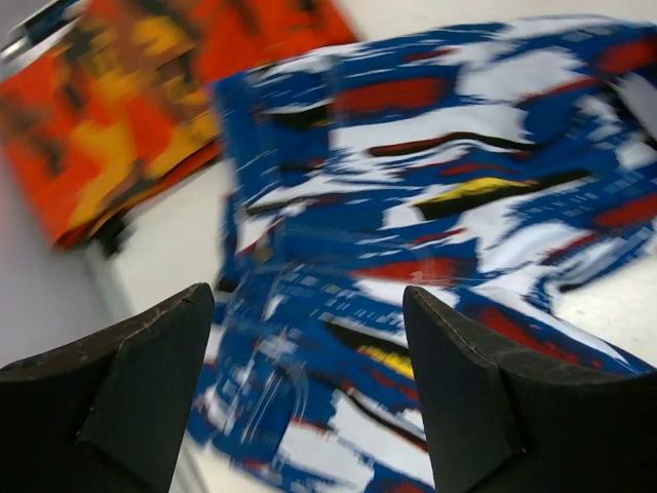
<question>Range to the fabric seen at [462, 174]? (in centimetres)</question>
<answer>36.5 centimetres</answer>
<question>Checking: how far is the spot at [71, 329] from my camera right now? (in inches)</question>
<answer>15.1 inches</answer>
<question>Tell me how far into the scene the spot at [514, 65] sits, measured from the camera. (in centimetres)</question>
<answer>36.7 centimetres</answer>
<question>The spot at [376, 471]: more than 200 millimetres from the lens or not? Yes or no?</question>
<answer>yes</answer>
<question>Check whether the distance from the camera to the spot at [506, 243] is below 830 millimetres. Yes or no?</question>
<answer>yes</answer>
